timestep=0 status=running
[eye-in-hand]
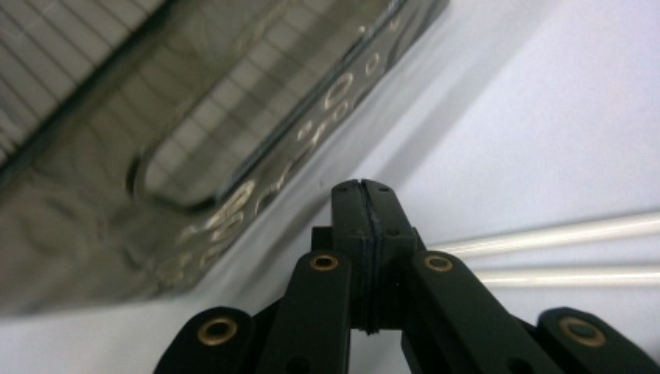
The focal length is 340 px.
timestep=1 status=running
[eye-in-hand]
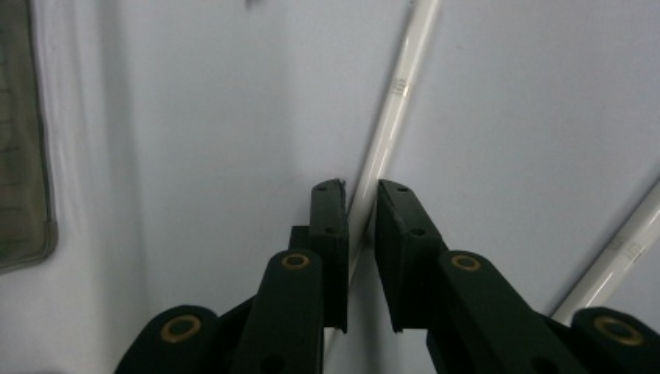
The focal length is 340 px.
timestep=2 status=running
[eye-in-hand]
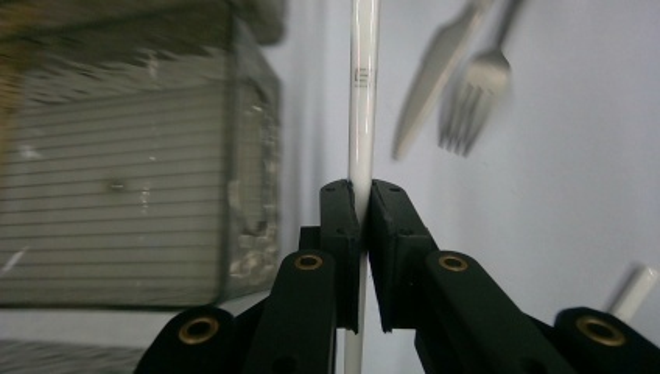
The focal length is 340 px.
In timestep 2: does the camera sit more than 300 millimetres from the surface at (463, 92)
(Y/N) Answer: N
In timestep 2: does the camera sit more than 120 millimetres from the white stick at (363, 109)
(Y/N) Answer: N
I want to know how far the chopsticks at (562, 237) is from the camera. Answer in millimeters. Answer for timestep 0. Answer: Depth: 104 millimetres.
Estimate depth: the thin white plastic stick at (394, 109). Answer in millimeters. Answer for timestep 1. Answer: Roughly 111 millimetres from the viewpoint.
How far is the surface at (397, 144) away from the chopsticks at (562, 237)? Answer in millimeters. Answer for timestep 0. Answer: Roughly 59 millimetres in a straight line.
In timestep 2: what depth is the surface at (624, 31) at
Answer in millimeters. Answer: 203 millimetres.
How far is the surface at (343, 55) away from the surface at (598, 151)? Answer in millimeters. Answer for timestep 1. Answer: Around 88 millimetres, point to point.
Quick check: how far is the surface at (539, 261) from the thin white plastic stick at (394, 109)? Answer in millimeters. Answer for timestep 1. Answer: Roughly 68 millimetres.
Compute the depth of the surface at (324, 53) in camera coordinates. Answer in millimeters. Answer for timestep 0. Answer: I'd estimate 127 millimetres.
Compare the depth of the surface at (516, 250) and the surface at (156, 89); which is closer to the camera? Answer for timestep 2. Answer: Looks like the surface at (516, 250).
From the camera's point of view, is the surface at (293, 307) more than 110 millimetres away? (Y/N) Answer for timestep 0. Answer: N
